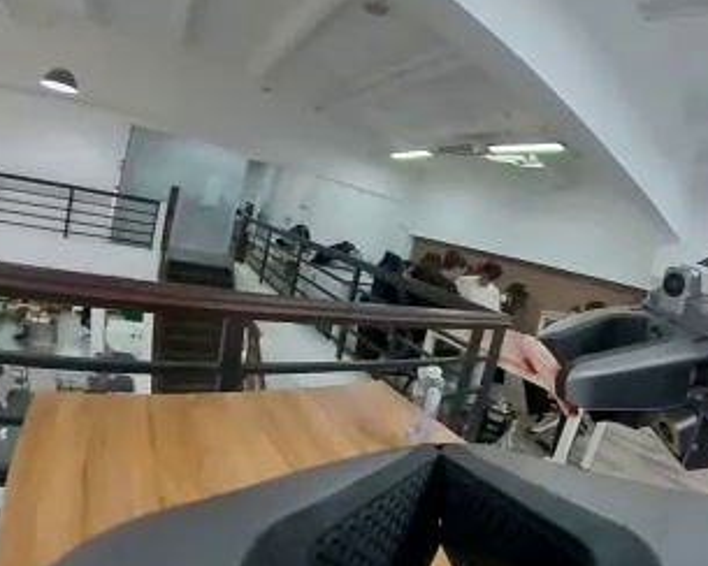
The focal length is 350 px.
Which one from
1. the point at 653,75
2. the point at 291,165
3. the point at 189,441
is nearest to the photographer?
the point at 189,441

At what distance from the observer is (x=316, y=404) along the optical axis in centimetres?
83.1

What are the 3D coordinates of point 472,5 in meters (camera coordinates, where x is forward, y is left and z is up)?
(0.867, -0.318, 0.855)

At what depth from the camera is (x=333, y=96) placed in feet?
15.122

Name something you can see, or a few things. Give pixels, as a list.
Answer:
- shrimp (528, 360)

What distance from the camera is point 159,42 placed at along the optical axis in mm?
4013

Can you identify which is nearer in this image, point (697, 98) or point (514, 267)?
point (697, 98)

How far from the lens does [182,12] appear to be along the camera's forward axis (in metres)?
3.399

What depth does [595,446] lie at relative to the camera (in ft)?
5.183

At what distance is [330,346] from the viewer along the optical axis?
2.851 metres

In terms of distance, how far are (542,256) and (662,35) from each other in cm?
285.4

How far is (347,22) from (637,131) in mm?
2766

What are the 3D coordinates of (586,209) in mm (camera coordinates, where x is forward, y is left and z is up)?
(3484, -2674, 877)

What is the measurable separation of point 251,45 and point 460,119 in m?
2.737

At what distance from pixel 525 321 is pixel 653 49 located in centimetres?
332.8

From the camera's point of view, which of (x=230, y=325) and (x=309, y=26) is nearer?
(x=230, y=325)

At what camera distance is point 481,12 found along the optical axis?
34.96 inches

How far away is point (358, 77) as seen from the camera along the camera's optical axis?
12.924 ft
